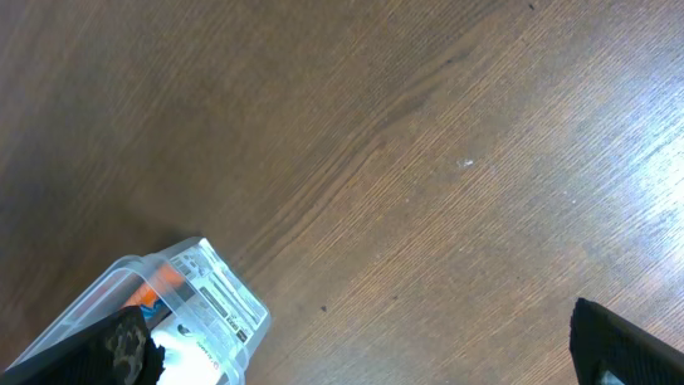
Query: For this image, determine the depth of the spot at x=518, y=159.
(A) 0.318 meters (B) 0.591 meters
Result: (A) 0.318 meters
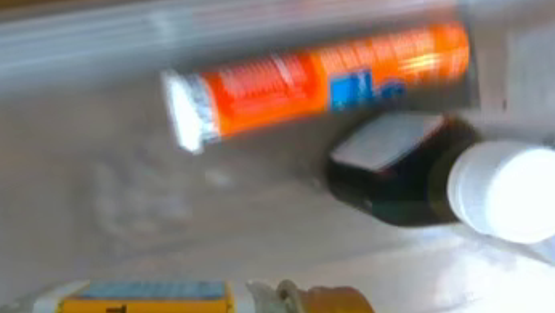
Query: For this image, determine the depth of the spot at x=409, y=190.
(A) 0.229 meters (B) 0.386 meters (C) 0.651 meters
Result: (A) 0.229 meters
